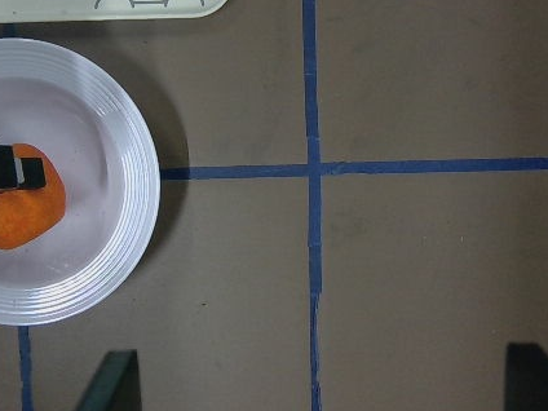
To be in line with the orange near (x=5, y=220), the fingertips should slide 202 millimeters to the left.
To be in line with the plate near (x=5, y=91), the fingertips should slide 221 millimeters to the left.
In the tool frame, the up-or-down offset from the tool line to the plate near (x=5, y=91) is 70 millimeters up.
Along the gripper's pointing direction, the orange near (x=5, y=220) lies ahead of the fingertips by 262 millimeters.
